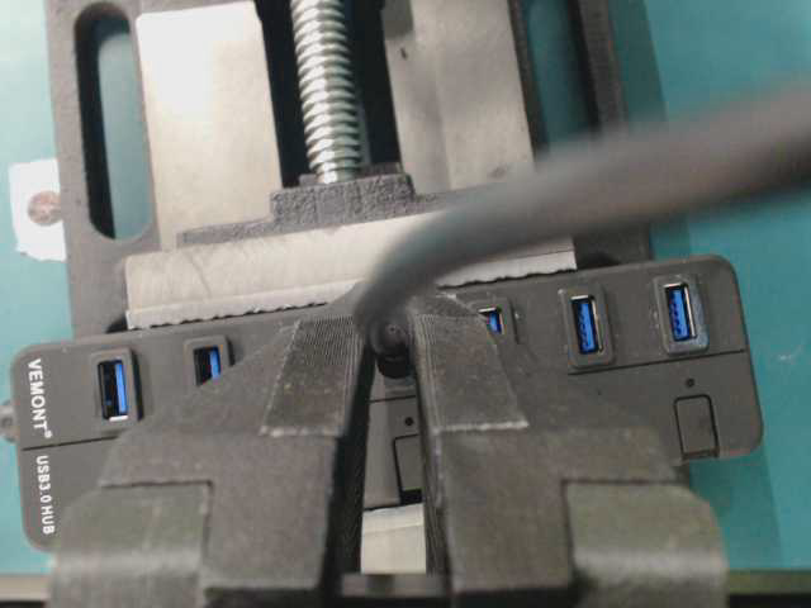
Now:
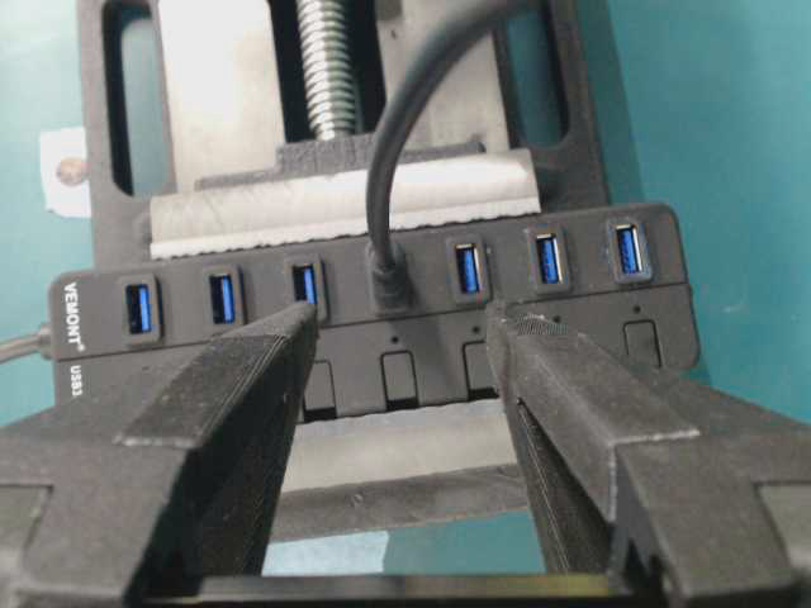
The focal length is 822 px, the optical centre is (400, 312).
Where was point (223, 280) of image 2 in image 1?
[210, 353]
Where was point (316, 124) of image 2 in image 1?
[316, 164]
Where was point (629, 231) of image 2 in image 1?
[679, 290]
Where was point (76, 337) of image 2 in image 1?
[42, 422]
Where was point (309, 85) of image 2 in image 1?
[308, 118]
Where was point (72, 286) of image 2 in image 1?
[37, 363]
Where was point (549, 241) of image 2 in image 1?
[586, 303]
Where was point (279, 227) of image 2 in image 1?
[274, 289]
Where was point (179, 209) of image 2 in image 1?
[159, 270]
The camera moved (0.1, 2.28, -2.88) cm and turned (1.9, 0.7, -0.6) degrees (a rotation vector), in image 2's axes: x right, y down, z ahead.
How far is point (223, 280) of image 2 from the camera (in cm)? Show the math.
In image 1: (210, 353)
Lens distortion: small
Without the rotation = (210, 353) rotated by (-1.9, -0.7, 0.6) degrees = (198, 378)
Shift in y = 378 − 280 = 98 px
Pixels from centre = 378 − 312 = 66 px
Depth = (focal length × move down − pixels from centre × move ahead) ÷ shift = (822 × 2.28 − 66 × (-2.88)) ÷ 98 = (1874.16 − (-190.08)) ÷ 98 = 2064.24 ÷ 98 = 21.1 cm
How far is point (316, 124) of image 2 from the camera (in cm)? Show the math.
In image 1: (316, 164)
Lens distortion: small
Without the rotation = (316, 164) rotated by (-1.9, -0.7, 0.6) degrees = (308, 191)
Shift in y = 191 − 124 = 67 px
Pixels from centre = 191 − 312 = -121 px
Depth = (focal length × move down − pixels from centre × move ahead) ÷ shift = (822 × 2.28 − (-121) × (-2.88)) ÷ 67 = (1874.16 − 348.48) ÷ 67 = 1525.68 ÷ 67 = 22.8 cm
